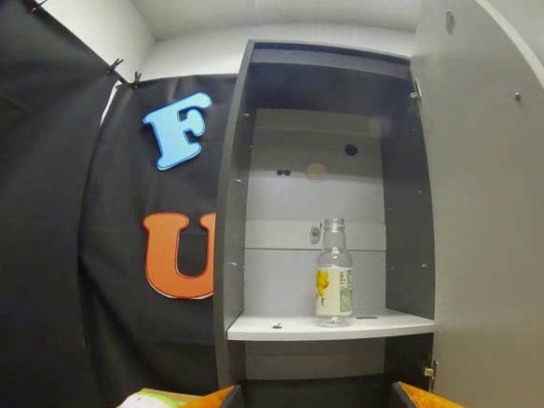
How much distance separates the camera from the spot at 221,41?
1575 millimetres
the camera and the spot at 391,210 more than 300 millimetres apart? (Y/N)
Y
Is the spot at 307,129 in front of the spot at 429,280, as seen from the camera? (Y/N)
N
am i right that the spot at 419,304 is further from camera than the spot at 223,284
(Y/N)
Y
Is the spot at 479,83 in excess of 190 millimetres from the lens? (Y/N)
Y
